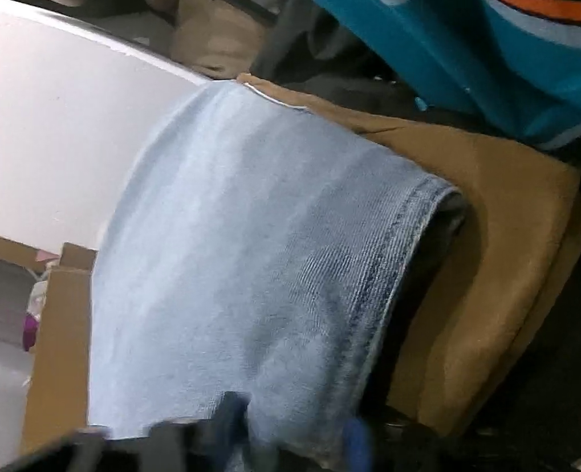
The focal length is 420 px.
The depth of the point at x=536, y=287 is 0.107 meters.
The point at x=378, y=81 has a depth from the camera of 0.309 meters.
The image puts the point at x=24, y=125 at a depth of 0.354 meters.
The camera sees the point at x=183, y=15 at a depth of 0.626 meters.
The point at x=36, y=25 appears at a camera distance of 0.322 meters.
